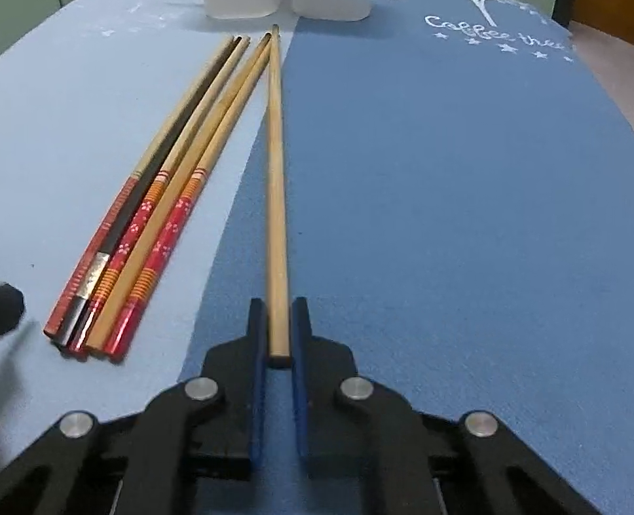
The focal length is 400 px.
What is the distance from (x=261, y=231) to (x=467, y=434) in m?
0.106

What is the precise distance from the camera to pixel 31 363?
0.372 feet

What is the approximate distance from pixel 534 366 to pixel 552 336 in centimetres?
1.5

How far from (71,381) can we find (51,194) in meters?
0.101

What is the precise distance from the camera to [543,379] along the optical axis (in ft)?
0.381

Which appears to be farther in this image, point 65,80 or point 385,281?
point 65,80

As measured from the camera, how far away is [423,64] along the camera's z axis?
0.761 feet

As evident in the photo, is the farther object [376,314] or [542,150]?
[542,150]

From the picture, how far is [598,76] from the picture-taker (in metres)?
1.293

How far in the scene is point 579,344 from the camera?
0.403 feet

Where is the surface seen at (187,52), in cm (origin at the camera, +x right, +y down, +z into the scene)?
(-8.9, -14.2, 24.3)

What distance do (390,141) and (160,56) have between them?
0.179m

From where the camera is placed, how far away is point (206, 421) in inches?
2.94

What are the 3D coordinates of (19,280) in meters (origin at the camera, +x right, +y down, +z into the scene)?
(-0.122, 0.013, 0.133)

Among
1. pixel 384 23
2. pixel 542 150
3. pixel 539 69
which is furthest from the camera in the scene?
pixel 384 23

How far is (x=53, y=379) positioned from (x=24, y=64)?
1.023 ft

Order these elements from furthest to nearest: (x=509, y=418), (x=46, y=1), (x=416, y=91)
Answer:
(x=46, y=1) > (x=416, y=91) > (x=509, y=418)

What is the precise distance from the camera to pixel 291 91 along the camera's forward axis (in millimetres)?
210

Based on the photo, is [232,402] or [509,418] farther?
[509,418]

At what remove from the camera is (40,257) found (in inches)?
5.52

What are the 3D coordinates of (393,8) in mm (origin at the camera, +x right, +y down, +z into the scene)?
(71, -209, 292)

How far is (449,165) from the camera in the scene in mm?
175

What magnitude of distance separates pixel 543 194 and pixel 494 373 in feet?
0.309
